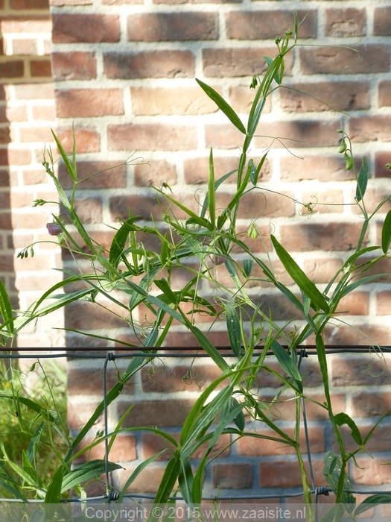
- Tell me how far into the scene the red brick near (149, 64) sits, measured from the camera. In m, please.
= 1.82
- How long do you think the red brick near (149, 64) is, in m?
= 0.19
